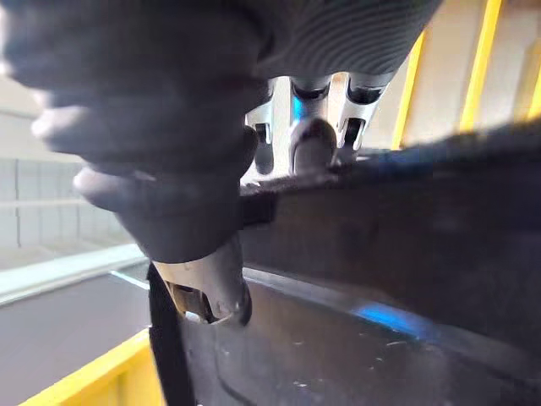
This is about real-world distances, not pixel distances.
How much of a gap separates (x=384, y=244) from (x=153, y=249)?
80mm

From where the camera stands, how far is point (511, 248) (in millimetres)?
80

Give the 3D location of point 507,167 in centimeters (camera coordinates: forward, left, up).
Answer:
(7.2, -6.8, 1.2)

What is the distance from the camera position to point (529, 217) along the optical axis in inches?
2.96

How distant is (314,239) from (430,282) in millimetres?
44

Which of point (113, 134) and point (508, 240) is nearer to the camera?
point (113, 134)

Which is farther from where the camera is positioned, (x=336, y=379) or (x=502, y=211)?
(x=336, y=379)

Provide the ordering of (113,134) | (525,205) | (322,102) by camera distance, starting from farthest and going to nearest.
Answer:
(322,102) > (525,205) > (113,134)

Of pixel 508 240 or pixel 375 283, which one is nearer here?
pixel 508 240

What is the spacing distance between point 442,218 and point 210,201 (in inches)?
3.09

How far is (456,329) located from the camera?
0.292 ft

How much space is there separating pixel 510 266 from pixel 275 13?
0.321 feet

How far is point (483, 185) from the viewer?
0.259 ft

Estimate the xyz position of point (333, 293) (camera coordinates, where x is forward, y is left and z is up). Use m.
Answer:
(0.106, -0.029, -0.033)

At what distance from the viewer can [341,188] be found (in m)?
0.10

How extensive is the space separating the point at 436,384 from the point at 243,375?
0.08 meters

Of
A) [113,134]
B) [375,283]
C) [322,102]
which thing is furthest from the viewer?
[322,102]

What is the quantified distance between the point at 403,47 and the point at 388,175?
0.04 metres

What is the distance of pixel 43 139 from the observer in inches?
1.94

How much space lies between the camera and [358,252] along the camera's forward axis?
0.10m

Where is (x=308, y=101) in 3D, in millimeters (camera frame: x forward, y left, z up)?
(118, -21, 50)

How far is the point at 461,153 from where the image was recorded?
74 millimetres

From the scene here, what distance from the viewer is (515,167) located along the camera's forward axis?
2.83 inches
